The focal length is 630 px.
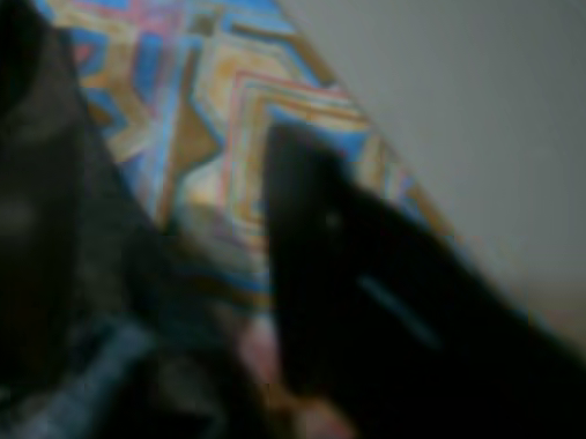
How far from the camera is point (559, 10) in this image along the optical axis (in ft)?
0.693

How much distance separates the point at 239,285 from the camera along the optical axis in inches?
6.52

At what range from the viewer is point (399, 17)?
0.652 feet

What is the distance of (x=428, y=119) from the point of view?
19.1cm

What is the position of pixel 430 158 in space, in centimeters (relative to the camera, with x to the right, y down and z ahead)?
(3.6, -1.7, 18.7)

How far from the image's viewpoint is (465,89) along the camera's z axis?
19.6cm

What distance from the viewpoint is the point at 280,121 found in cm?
18.0

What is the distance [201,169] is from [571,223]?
10.1 cm

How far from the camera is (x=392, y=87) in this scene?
0.628ft

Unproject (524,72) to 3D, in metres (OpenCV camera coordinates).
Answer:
(0.065, -0.043, 0.202)

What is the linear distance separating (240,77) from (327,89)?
0.025 m

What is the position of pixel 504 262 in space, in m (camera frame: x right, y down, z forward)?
(0.054, 0.011, 0.184)

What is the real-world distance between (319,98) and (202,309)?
0.232 feet

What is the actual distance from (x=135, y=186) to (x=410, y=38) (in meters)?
0.093

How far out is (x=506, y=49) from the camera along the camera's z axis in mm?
203

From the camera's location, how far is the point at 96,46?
0.575 ft
